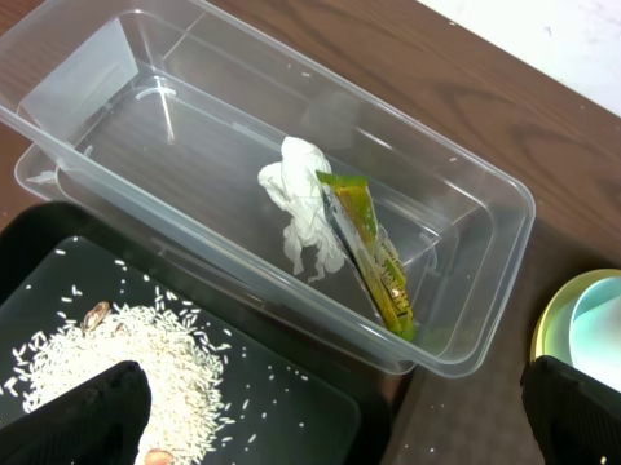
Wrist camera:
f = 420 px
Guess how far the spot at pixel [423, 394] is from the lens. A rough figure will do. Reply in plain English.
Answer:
From the viewpoint of this photo, the spot at pixel [423, 394] is 31 cm away.
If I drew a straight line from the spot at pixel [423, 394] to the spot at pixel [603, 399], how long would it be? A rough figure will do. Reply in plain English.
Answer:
Between the spot at pixel [423, 394] and the spot at pixel [603, 399], the distance is 26 cm.
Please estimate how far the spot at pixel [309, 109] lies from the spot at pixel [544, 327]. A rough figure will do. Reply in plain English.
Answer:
Taking depth into account, the spot at pixel [309, 109] and the spot at pixel [544, 327] are 25 cm apart.
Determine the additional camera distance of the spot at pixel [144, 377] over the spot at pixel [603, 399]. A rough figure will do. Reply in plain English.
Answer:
Behind the spot at pixel [603, 399], at a greater camera distance, sits the spot at pixel [144, 377], by 3 cm.
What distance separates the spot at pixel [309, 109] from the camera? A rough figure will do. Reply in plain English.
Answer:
The picture puts the spot at pixel [309, 109] at a depth of 31 cm.
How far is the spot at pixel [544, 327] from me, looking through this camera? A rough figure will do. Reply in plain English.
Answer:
The spot at pixel [544, 327] sits 33 cm from the camera.
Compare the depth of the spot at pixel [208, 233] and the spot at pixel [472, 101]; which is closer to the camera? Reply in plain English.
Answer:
Weighing the spot at pixel [208, 233] against the spot at pixel [472, 101] for camera distance, the nearer is the spot at pixel [208, 233].
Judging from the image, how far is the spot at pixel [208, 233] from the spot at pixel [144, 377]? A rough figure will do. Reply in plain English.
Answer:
distance from the spot at pixel [208, 233] to the spot at pixel [144, 377] is roughly 13 cm
